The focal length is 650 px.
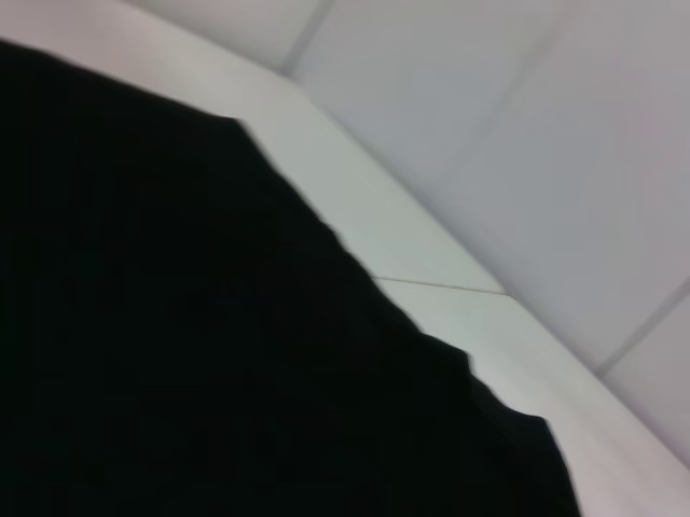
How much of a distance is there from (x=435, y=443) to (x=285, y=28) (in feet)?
3.02

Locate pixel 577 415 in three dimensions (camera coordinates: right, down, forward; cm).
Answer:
(27.1, 17.4, 75.0)

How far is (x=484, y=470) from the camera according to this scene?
49.8 cm

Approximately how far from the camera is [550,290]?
98.8 cm

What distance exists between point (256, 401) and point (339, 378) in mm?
91

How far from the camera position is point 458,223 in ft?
3.54

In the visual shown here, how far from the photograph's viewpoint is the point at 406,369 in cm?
55.3

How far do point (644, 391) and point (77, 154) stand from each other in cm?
78.5

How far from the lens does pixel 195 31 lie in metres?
1.08

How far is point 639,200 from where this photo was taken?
921mm

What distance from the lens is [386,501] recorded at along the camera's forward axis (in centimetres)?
39.8

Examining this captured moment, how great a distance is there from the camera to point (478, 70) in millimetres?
1061

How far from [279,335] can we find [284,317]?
0.091 ft

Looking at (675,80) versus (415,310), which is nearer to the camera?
(415,310)

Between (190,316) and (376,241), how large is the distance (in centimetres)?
40.4

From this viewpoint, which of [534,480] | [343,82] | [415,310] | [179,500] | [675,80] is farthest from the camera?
[343,82]

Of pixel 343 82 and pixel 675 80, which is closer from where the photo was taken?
pixel 675 80

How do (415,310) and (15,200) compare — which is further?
(415,310)

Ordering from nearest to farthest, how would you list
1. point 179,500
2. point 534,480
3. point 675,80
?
point 179,500
point 534,480
point 675,80

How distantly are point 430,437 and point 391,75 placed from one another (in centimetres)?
80.5

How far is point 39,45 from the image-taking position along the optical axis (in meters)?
0.64

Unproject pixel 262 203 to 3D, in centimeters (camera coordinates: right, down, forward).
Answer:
(-7.5, -5.9, 65.3)

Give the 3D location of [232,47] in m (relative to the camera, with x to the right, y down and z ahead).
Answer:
(-0.183, -0.372, 1.146)
